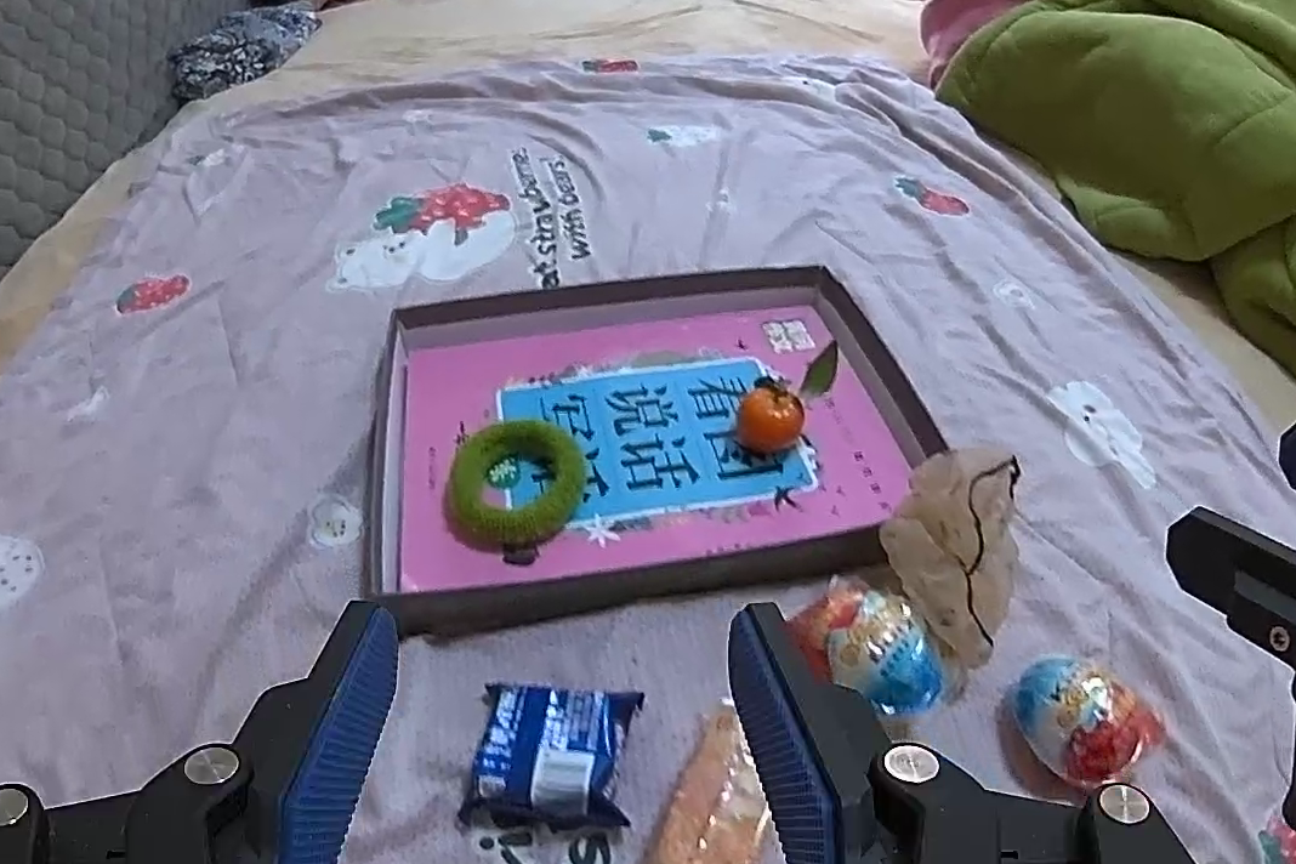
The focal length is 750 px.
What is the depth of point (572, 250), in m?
0.575
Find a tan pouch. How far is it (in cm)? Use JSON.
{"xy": [955, 533], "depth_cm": 29.1}
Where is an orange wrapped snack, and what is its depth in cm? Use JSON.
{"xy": [705, 819], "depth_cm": 24.0}
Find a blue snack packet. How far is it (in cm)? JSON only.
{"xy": [555, 754], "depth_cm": 27.2}
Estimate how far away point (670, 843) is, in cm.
23.6
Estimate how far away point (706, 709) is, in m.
0.301
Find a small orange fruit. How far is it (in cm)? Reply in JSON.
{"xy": [772, 415], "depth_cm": 39.9}
